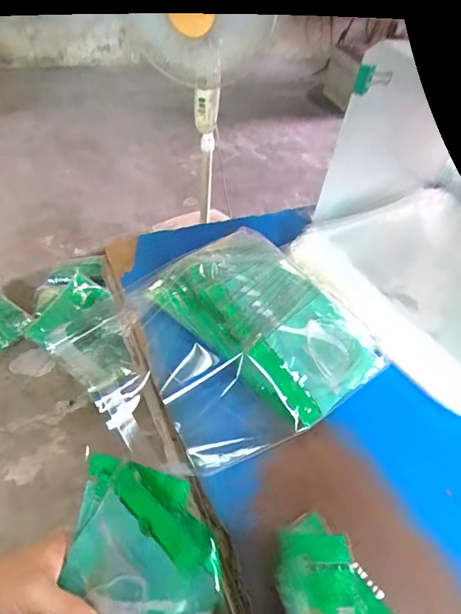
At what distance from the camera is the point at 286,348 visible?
1.427 feet

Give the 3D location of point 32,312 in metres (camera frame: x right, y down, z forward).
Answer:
(-0.663, 0.018, 1.389)

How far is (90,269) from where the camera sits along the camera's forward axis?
1354 mm

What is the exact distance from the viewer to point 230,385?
401mm

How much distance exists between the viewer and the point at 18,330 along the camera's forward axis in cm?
130.6

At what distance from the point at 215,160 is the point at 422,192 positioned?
795mm

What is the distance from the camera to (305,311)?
1.506ft

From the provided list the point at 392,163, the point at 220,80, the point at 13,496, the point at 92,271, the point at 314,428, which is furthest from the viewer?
the point at 92,271

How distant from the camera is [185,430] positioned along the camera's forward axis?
388 mm

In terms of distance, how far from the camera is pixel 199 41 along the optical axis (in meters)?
1.00

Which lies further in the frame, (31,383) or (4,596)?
(31,383)

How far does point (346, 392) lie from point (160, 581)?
247 mm

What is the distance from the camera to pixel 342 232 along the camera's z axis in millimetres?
608

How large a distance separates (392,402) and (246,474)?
0.18 metres

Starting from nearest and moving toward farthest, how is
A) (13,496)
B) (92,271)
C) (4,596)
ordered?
(4,596)
(13,496)
(92,271)

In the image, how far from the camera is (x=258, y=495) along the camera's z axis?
37.7 cm

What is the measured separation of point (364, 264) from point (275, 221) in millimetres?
218

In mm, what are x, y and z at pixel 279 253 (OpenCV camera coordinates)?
(61, -67, 519)

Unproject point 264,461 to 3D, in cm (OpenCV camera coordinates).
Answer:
(3.1, 14.4, 38.8)

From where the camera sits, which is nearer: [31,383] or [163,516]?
[163,516]

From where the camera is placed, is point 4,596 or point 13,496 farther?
point 13,496

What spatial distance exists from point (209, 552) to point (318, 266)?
14.98 inches

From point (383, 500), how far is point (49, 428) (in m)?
1.03
